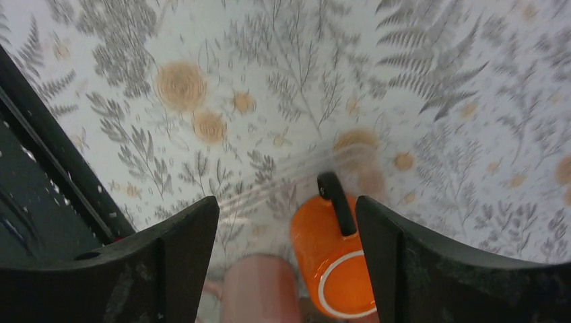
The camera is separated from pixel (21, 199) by 26.4 cm.
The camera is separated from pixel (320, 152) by 28.7 cm.
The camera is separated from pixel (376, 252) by 11.7 cm.
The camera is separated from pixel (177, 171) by 27.5 cm.
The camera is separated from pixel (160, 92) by 24.8 cm.
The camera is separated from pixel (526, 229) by 35.9 cm.
